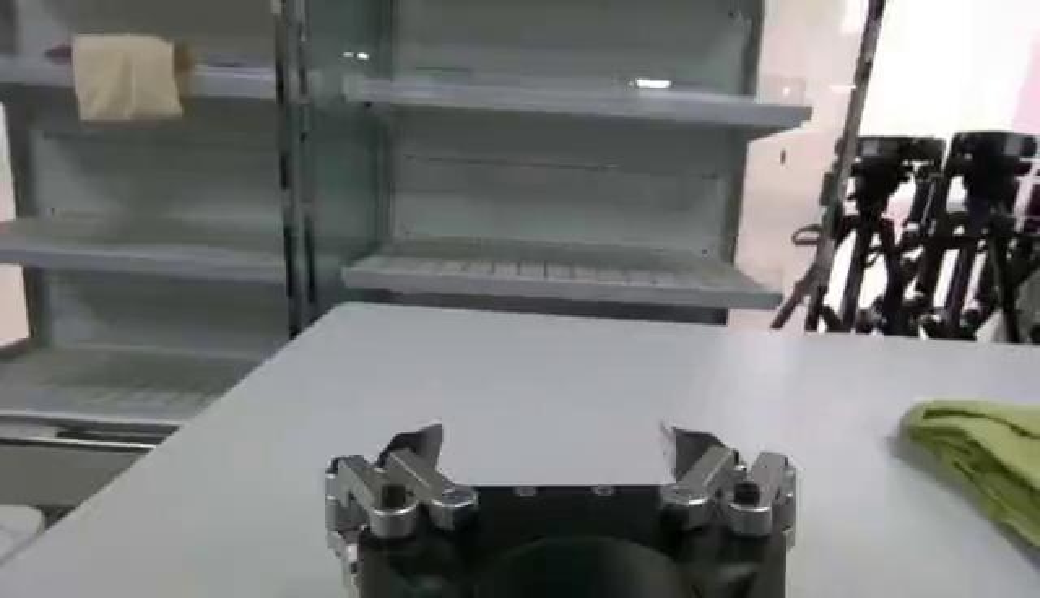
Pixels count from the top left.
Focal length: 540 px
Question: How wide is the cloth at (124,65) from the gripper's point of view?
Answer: I'd put it at 18.3 cm.

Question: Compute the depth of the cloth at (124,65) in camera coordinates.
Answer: 99.3 cm from the camera.

